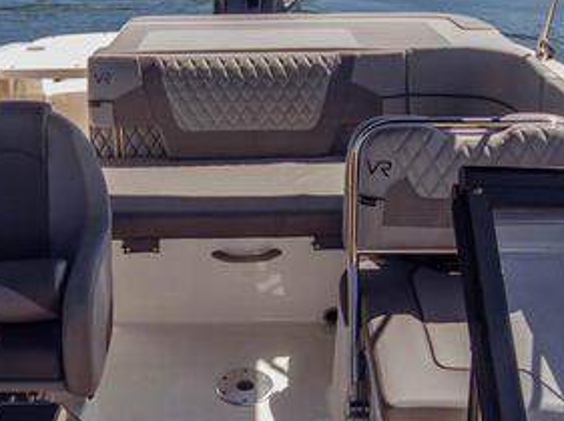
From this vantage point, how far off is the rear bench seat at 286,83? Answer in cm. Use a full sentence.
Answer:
The rear bench seat at 286,83 lies at roughly 310.0 cm from the camera.
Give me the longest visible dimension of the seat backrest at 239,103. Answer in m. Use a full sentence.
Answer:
Measured along its longest side, the seat backrest at 239,103 is about 1.057 m.
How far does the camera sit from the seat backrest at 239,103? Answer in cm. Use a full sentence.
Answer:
The z-distance from the camera to the seat backrest at 239,103 is 312.2 cm.
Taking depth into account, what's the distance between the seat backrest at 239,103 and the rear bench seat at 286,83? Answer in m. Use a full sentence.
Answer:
The distance separating the seat backrest at 239,103 and the rear bench seat at 286,83 is roughly 0.170 m.
